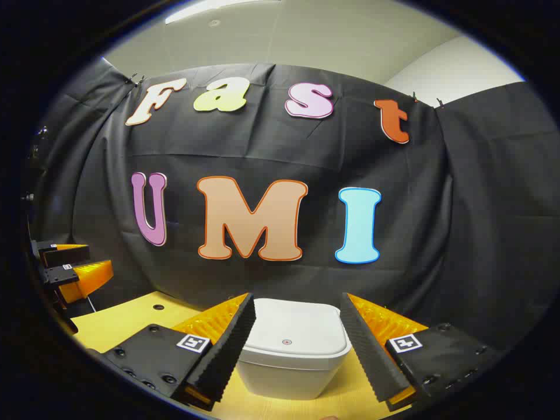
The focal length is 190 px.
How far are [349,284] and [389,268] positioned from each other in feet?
0.54

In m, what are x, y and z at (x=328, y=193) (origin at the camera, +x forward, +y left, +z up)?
(0.607, -0.161, 0.061)

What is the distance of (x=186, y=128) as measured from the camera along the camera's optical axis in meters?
0.59

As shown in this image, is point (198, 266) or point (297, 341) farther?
point (198, 266)

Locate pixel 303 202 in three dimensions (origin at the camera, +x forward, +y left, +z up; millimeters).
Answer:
(598, -76, 29)

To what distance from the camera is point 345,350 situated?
19.5cm

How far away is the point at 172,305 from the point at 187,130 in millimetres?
820

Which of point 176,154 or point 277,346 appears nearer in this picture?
point 277,346

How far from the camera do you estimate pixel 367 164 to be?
2.000 ft

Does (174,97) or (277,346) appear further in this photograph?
(174,97)

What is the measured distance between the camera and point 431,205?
55.8 cm

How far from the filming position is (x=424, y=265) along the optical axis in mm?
536

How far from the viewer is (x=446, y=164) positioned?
1.863 ft

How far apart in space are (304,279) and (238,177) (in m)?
0.45

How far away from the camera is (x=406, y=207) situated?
58.3 centimetres

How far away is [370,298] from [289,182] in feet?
1.82

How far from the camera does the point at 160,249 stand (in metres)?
0.59

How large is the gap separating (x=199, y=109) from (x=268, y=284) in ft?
2.66

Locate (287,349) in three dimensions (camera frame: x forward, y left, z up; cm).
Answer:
(20.6, -0.4, -23.8)

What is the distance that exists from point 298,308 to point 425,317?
69.2cm

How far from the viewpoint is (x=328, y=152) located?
600mm
